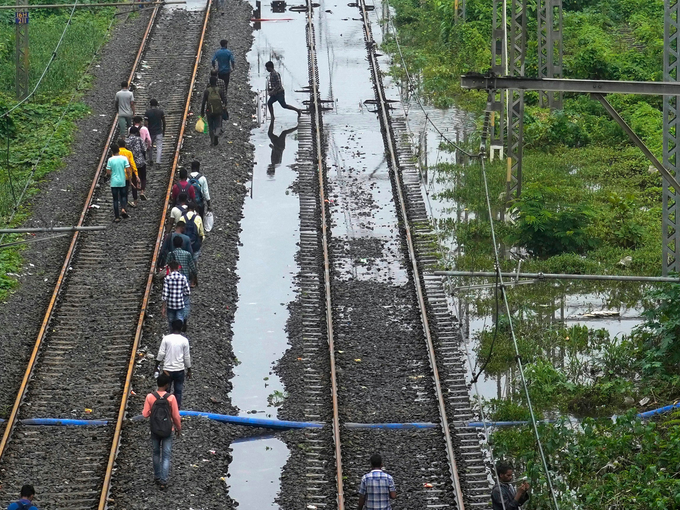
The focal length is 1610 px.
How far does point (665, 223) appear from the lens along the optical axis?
67.6ft

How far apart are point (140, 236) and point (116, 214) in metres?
0.92

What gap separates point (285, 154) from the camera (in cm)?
3062

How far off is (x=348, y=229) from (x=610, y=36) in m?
13.5

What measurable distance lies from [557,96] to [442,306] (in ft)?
11.1

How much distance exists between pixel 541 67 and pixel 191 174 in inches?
256

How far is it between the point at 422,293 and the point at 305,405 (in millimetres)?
4024

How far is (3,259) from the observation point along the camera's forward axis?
940 inches

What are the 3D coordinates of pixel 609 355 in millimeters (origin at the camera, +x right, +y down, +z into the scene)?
(3465, 1290, 20803)

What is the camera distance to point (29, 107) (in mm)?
31252

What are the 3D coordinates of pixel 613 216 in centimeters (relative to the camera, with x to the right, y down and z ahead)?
(442, -63, 2604)

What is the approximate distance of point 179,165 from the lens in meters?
28.5

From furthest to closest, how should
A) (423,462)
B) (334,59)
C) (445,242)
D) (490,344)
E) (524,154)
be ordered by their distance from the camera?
1. (334,59)
2. (524,154)
3. (445,242)
4. (490,344)
5. (423,462)

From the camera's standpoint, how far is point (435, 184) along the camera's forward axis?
28.4 metres

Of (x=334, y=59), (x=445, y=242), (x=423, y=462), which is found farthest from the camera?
(x=334, y=59)

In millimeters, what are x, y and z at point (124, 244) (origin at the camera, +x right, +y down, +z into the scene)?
(-3312, -158, 24707)

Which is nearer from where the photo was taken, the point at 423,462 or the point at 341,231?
the point at 423,462

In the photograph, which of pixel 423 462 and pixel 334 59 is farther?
pixel 334 59

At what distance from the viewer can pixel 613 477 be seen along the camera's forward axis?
16.9m

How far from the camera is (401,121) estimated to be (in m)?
32.2

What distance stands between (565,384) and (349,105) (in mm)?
14562

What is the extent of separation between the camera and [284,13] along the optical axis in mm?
40766
